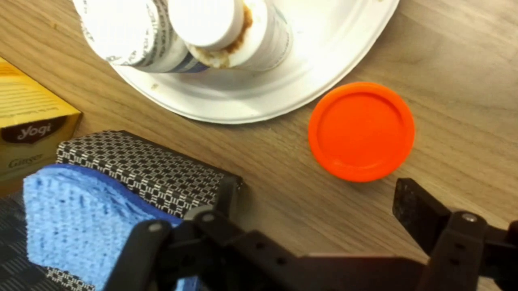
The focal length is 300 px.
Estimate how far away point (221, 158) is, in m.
0.232
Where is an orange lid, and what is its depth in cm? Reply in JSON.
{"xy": [362, 127], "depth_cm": 15.3}
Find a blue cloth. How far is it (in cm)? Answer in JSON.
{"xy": [85, 211], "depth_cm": 16.7}
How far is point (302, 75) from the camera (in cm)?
18.7
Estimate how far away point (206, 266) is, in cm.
11.6
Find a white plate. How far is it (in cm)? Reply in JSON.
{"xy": [218, 96], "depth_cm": 20.5}
